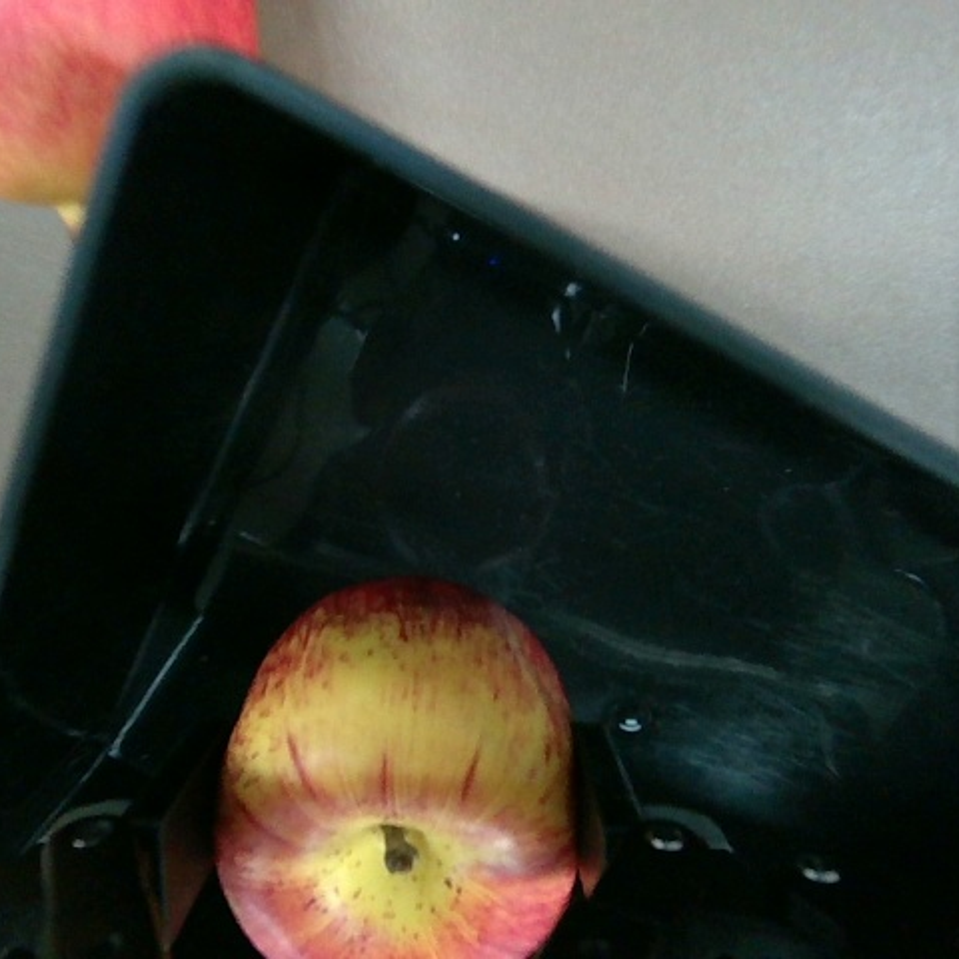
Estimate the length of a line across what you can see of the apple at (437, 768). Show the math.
Real span ≈ 6.2 cm
Opposite edges: (222, 768), (572, 768)
Span in pixels = 572 − 222 = 350 px
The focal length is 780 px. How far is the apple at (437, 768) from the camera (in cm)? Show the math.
Distance from the camera = focal length × real span ÷ span in pixels = 780 × 6.2 ÷ 350 = 13.8 cm
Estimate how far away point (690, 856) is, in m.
0.108
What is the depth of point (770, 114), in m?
0.181
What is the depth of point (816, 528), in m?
0.218
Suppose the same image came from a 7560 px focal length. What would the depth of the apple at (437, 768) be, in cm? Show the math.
Distance from the camera = focal length × real span ÷ span in pixels = 7560 × 6.2 ÷ 350 = 133.9 cm
